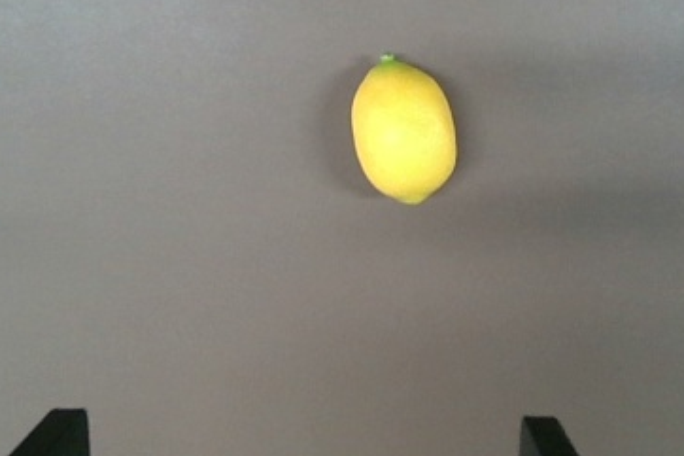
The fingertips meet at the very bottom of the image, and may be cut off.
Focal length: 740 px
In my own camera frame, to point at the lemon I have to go up.
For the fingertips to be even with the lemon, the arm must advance 11 inches.
